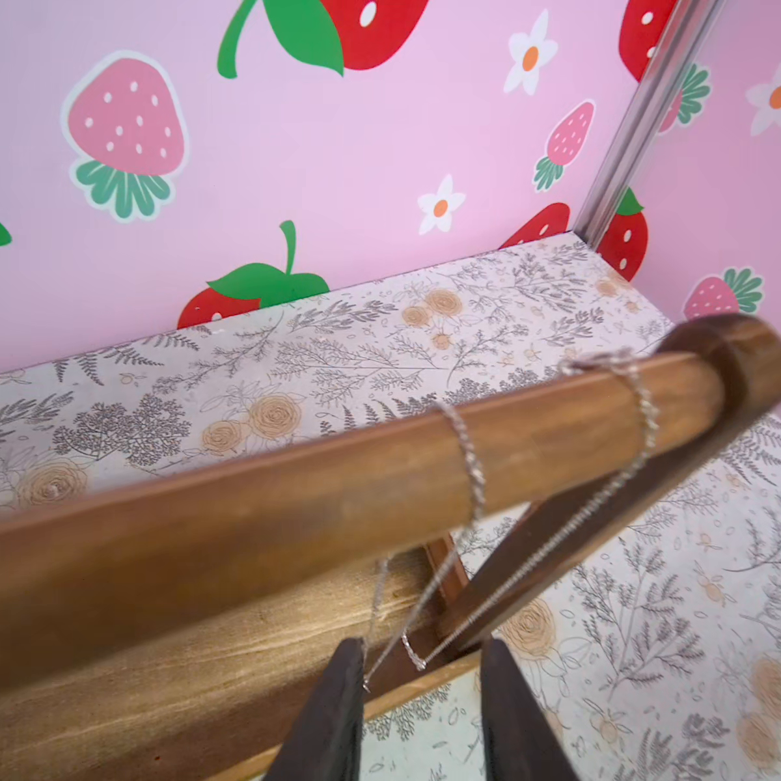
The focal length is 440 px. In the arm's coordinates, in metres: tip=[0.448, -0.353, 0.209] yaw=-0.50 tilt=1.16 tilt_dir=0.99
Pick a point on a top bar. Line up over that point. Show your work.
Top bar: at (230, 520)
Spot straight below the gripper: (372, 735)
Error right in the picture ≈ -0.034 m
Error up in the picture ≈ 0.001 m
Picture right, in the arm's axes = (cos(yaw), sin(yaw)) = (cos(-0.50), sin(-0.50)) = (0.878, -0.479)
Picture up, in the arm's axes = (-sin(yaw), cos(yaw)) = (0.479, 0.878)
Move = error right · picture right + error up · picture up = -0.034 · (0.878, -0.479) + 0.001 · (0.479, 0.878) = (-0.029, 0.017) m
Goal = tip + move = (0.448, -0.353) + (-0.029, 0.017) = (0.419, -0.336) m
Distance to move = √((-0.029)² + 0.017²) = 0.034 m
Lined up already (within 0.02 m)? 0.034 ≥ 0.02, so no
